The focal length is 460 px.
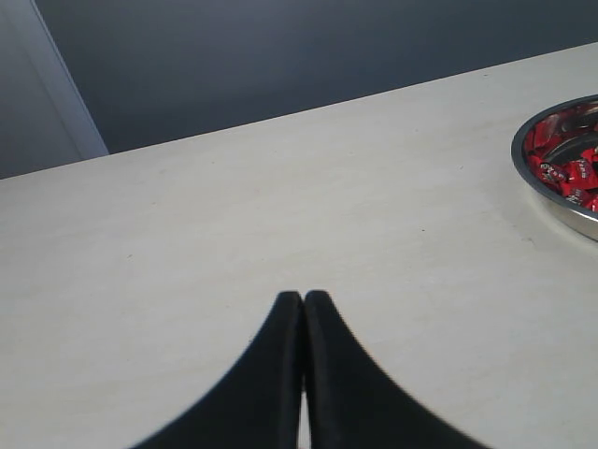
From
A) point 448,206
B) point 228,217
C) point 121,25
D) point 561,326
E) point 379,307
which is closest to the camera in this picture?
point 561,326

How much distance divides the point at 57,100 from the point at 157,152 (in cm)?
27.7

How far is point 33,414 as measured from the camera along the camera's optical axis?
33.3 cm

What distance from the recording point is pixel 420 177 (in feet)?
1.626

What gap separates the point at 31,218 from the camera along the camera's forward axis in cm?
57.6

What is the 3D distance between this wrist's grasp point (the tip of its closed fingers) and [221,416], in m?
0.056

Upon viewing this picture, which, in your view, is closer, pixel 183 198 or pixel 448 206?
pixel 448 206

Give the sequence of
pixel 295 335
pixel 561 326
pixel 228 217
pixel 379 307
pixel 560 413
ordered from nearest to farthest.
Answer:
pixel 295 335, pixel 560 413, pixel 561 326, pixel 379 307, pixel 228 217

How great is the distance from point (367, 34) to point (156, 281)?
0.639m

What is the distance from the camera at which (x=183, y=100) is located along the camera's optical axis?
0.886 metres

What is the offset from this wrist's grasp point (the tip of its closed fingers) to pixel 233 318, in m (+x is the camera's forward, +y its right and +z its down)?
(0.257, -0.054, 0.062)

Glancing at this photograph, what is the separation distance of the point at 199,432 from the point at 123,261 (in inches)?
17.32

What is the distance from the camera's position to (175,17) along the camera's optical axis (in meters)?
0.808

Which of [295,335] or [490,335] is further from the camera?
[490,335]

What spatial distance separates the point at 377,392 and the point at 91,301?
41.4 cm

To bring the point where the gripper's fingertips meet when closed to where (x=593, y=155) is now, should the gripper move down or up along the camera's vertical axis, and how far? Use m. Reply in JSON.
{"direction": "up", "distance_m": 0.077}

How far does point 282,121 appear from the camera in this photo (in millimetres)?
687

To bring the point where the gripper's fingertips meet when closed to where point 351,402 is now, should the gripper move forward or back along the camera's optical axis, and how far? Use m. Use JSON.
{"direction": "back", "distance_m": 0.051}

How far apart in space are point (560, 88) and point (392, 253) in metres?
0.385

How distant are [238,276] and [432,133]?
1.015 ft

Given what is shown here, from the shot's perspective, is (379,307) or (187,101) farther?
(187,101)

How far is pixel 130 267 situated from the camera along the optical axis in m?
0.457

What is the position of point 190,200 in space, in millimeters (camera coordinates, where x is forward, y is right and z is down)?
(544, -127, -4)

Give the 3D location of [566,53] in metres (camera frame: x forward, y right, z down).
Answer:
(0.696, 0.403, -0.224)

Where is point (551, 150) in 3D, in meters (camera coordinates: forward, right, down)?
(0.449, 0.246, -0.052)

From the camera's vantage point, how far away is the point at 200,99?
2.913 feet

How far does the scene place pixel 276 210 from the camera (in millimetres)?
497
